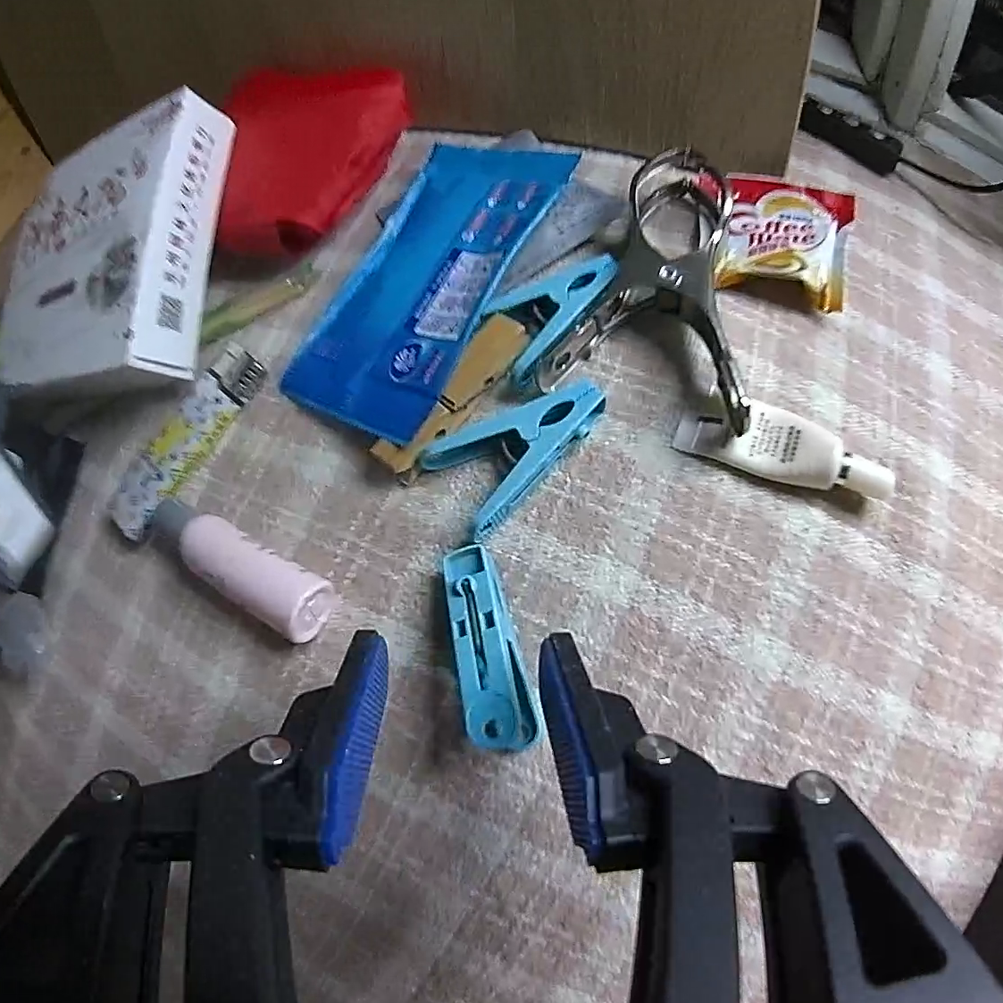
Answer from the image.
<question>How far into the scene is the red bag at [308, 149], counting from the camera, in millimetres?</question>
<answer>Somewhere near 179 mm.</answer>
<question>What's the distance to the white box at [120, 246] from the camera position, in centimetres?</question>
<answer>16.0 cm, roughly.</answer>
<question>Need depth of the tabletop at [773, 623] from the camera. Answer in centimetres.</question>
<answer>Somewhere near 13.0 cm.</answer>
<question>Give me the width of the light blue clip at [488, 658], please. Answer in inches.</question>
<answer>0.7 in or so.</answer>
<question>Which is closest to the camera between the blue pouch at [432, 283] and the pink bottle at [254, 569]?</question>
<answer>The pink bottle.</answer>
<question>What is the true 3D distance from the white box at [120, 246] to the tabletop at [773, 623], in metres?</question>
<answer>Close to 0.249 m.</answer>
